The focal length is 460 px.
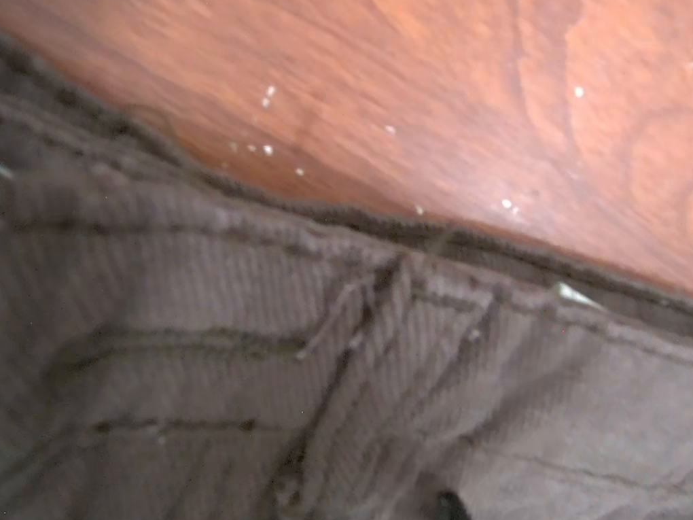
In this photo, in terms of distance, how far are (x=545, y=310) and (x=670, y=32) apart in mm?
57

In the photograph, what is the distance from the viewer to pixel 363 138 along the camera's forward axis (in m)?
0.082

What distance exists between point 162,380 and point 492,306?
0.058 metres

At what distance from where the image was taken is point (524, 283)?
86mm

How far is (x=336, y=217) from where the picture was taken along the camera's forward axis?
0.083 metres

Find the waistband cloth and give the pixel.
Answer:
(185,360)

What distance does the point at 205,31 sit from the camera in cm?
7.7

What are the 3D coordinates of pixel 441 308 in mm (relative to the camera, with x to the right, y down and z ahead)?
(18, 8, 82)

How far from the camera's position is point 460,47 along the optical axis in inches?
3.18

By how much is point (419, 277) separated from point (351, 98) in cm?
3.2

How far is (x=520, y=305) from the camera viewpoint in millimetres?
85

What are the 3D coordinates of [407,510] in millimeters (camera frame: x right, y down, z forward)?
(13, 47, 90)

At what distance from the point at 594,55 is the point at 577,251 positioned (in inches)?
1.41

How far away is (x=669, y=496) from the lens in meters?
0.102

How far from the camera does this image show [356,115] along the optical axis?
82 millimetres
